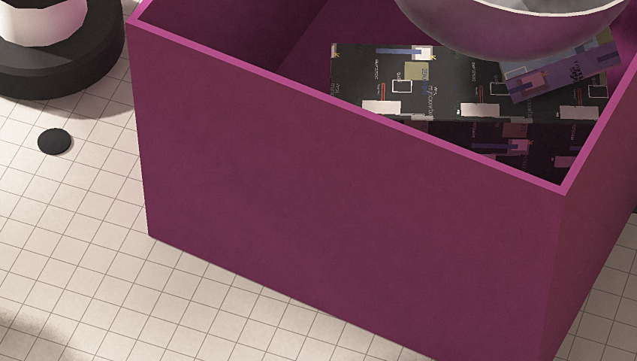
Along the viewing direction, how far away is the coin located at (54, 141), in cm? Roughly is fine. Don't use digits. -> one hundred forty-one centimetres
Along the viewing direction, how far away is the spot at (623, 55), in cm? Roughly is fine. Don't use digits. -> one hundred forty-six centimetres
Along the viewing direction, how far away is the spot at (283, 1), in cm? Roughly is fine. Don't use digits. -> one hundred forty-one centimetres
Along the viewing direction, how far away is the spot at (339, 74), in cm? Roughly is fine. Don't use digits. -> one hundred thirty-six centimetres
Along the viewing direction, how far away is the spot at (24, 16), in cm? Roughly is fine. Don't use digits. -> one hundred forty centimetres
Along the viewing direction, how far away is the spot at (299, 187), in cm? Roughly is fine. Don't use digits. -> one hundred twenty-two centimetres
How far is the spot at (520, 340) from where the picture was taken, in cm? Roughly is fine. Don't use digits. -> one hundred twenty-two centimetres
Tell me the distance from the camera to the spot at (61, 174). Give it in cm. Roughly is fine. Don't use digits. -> one hundred thirty-nine centimetres
